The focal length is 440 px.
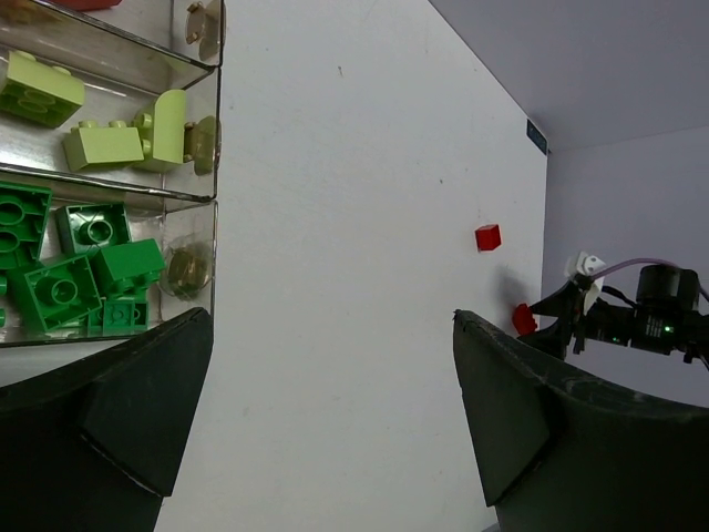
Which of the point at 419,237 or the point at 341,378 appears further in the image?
the point at 419,237

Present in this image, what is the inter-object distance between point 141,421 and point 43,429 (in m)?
0.03

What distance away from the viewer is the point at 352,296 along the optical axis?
1.449 ft

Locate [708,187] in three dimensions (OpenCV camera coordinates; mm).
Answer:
(622, -141, 739)

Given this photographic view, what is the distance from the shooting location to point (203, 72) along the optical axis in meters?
0.26

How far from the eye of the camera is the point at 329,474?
416 mm

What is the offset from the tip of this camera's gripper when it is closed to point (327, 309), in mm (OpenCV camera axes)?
(-13, 21, 265)

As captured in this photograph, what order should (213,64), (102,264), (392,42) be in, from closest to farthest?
(102,264)
(213,64)
(392,42)

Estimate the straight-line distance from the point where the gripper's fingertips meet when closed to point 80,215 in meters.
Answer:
0.18

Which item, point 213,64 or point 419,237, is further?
point 419,237

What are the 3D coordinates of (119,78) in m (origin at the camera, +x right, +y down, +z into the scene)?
(-0.144, -0.122, 0.274)

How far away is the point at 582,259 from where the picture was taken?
594 mm

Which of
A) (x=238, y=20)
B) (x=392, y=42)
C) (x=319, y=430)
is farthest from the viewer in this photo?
(x=392, y=42)

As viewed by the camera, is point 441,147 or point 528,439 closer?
point 528,439

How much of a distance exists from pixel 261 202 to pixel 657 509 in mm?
335

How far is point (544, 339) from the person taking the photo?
65.5 cm

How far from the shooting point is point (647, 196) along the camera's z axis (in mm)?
795

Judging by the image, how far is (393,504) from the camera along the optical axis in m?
0.49

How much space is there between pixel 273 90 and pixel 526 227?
57.3cm

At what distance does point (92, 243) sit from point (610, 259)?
33.87 inches

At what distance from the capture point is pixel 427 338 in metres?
0.54

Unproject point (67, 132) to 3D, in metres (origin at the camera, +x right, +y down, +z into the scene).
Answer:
(-0.167, -0.082, 0.257)

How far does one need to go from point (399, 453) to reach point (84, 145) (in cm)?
43.3

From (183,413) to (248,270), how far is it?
232 mm

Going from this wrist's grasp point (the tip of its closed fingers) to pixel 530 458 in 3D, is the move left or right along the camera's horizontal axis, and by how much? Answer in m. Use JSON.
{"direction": "right", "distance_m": 0.042}

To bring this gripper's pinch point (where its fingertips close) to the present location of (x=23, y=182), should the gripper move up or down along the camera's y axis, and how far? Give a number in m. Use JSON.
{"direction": "up", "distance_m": 0.058}

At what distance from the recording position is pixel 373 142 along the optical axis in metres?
0.47
